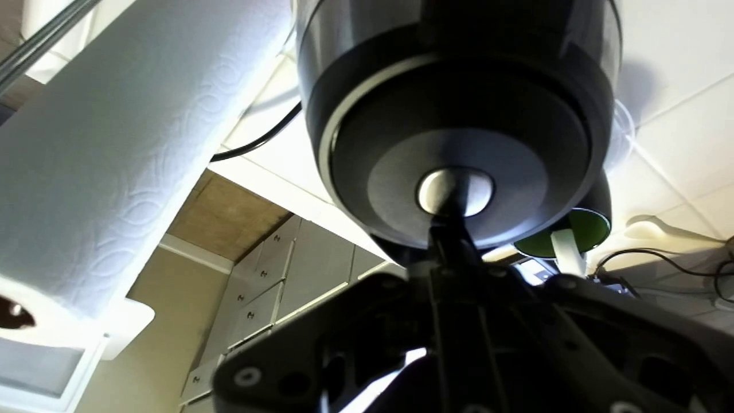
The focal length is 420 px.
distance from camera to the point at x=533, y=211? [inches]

The point at x=533, y=211 sits about 6.3 inches away.

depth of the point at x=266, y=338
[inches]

I'd say 3.7 inches.

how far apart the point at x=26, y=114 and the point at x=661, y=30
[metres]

About 0.435 metres.

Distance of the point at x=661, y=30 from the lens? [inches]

Maybe 13.5 inches.

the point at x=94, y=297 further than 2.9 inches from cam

yes

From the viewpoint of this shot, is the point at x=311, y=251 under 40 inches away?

no

